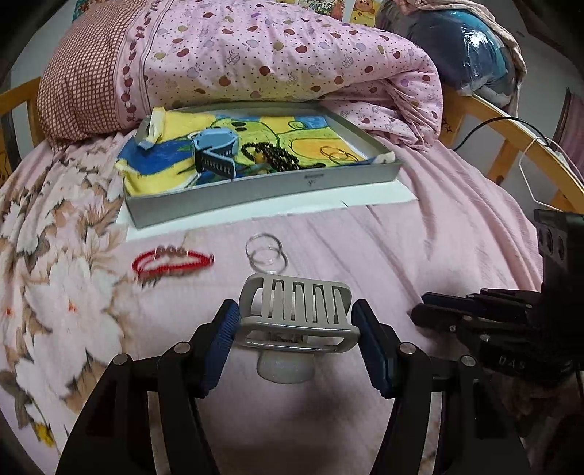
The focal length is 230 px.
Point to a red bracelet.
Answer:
(171, 261)

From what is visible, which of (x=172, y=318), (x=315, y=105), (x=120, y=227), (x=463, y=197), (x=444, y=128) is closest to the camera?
(x=172, y=318)

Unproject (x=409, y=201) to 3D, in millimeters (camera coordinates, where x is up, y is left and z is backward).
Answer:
(62, -160, -276)

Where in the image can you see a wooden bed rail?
(511, 145)

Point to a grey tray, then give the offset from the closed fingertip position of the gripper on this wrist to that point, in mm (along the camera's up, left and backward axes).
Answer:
(263, 188), offset (89, 28, -74)

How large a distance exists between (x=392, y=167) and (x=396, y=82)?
0.275m

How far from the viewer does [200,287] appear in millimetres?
143

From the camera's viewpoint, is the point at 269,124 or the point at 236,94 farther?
the point at 269,124

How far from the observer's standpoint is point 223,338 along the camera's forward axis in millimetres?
82

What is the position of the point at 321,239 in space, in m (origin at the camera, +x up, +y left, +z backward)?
(0.006, -0.024, -0.197)

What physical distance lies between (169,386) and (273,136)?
0.351 m

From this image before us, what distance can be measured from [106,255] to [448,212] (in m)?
0.407

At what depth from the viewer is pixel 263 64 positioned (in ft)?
0.854

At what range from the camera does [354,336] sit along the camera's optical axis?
0.090 m

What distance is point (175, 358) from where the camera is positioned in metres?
0.060

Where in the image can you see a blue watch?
(215, 154)

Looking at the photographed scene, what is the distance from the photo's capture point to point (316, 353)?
0.127 m

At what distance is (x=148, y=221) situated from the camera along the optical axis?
0.168 meters

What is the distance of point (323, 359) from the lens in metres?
0.125

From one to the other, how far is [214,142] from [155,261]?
148 mm

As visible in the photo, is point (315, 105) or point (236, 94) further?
point (315, 105)

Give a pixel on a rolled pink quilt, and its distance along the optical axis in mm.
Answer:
[274,61], 263 mm
